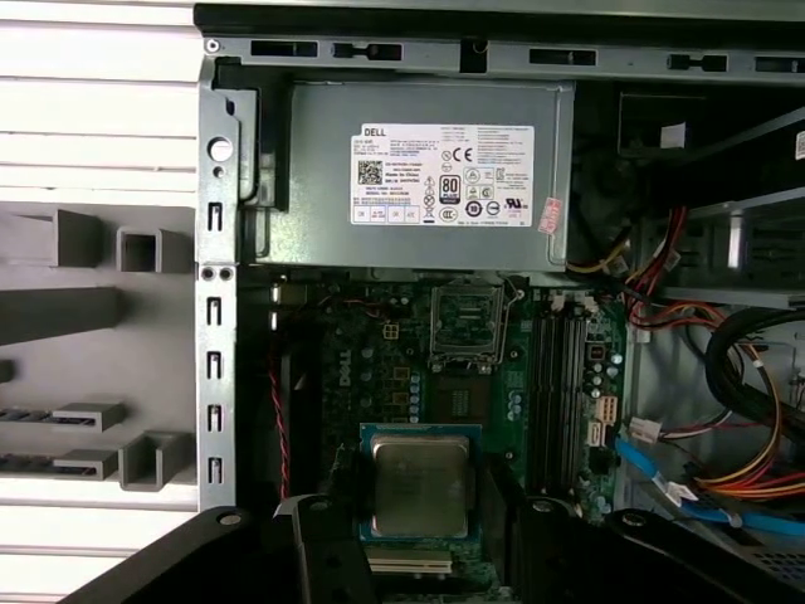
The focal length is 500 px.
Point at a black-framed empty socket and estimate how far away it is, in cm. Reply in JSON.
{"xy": [468, 320], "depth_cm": 35.8}
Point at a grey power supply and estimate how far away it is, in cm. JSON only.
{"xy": [429, 162], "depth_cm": 21.2}
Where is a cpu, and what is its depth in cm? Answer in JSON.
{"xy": [421, 485], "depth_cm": 15.5}
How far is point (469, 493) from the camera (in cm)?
15.4
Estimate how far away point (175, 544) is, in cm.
8.9
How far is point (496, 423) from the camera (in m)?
0.365
